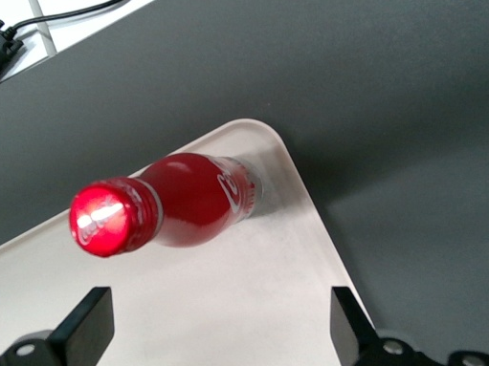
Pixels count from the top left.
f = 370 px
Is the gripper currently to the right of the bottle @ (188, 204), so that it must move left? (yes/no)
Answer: yes
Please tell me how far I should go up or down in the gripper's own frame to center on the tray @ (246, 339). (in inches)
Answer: 4.2 in down
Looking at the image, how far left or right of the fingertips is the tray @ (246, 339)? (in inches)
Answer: 0.5 in right
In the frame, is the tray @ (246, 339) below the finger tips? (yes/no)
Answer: yes
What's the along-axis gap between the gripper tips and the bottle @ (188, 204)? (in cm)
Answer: about 1.6 cm
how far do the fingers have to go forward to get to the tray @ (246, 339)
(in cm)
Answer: about 13.5 cm
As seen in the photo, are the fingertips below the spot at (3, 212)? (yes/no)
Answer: yes
